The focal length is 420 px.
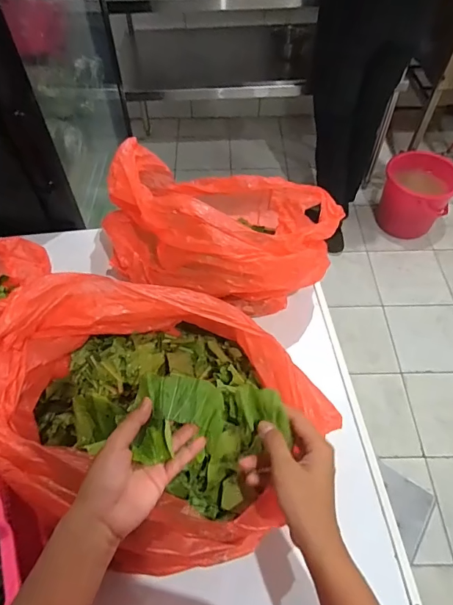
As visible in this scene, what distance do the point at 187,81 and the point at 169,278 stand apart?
1.845 meters

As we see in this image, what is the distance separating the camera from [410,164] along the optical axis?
1.870 metres

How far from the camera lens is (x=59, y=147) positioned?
0.853m

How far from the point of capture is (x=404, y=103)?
2481 millimetres

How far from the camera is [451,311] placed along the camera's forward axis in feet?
5.806

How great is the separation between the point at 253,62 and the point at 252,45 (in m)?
0.070

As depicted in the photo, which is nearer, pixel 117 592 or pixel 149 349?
pixel 117 592

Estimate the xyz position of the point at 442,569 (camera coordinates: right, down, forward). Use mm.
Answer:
(635, 786, 1247)

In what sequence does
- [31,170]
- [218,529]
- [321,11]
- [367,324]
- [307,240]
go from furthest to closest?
[367,324] → [321,11] → [31,170] → [307,240] → [218,529]

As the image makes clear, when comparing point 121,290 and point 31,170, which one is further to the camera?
point 31,170

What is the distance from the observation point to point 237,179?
0.746 m

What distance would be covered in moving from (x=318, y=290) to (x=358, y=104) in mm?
1119

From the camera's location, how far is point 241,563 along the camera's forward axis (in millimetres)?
496

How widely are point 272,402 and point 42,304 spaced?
0.936ft

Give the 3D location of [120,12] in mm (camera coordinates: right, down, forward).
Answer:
(-498, -1355, 1927)

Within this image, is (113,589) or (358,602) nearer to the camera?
(358,602)

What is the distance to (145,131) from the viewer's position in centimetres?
254.8

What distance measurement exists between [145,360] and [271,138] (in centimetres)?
225.1

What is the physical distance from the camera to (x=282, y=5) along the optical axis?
1977mm

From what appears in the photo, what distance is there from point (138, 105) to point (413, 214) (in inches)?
65.04

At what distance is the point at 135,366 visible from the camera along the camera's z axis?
616mm

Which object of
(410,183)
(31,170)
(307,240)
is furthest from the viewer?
(410,183)

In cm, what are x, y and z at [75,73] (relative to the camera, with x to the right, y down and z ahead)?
(-33.1, -50.2, 90.5)
